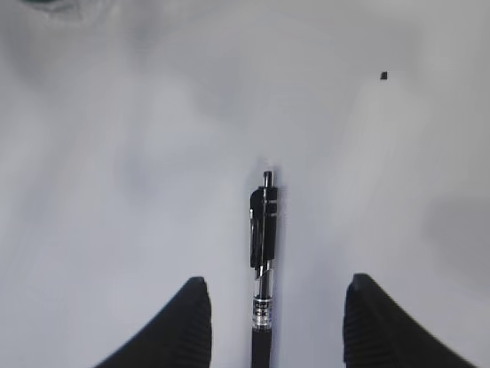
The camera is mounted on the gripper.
tool tip to the pen located at (264, 284) along axis (inches): 4.2
